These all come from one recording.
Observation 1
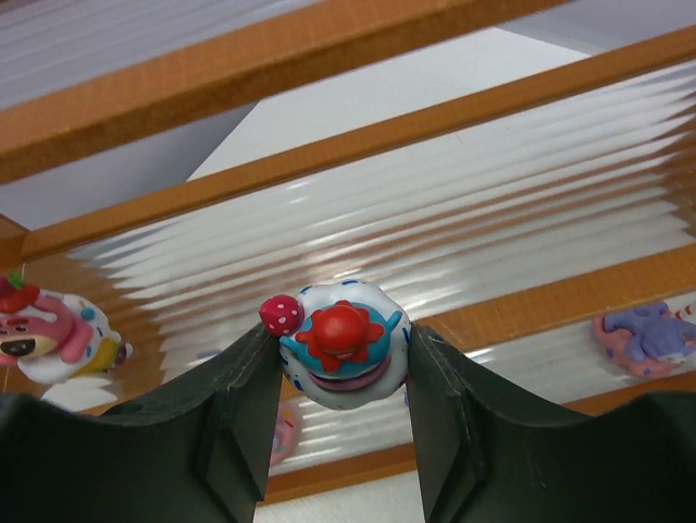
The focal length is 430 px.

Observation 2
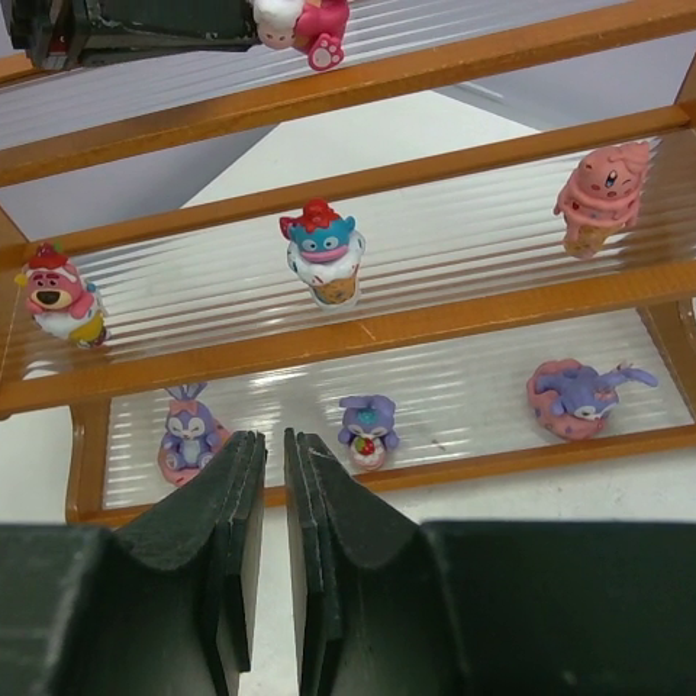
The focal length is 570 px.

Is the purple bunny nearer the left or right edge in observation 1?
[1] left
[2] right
[2]

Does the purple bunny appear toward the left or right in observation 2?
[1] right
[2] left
[1]

